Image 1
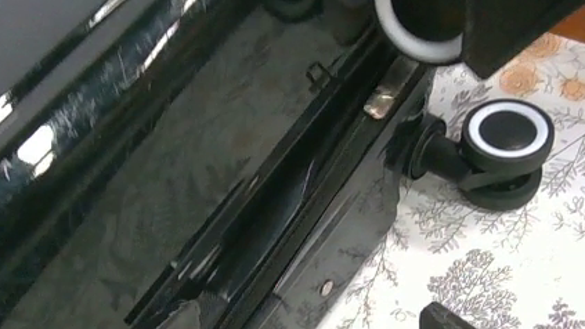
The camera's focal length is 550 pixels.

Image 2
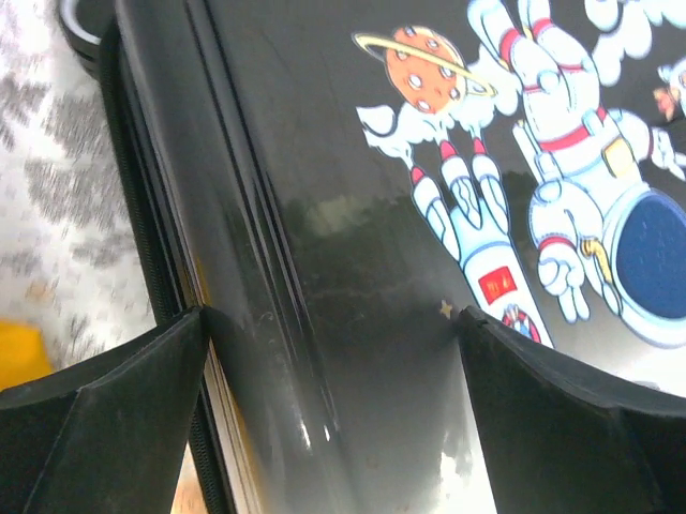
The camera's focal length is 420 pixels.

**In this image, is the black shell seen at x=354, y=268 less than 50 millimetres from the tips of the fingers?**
yes

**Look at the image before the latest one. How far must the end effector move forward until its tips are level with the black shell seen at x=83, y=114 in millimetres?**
43 millimetres

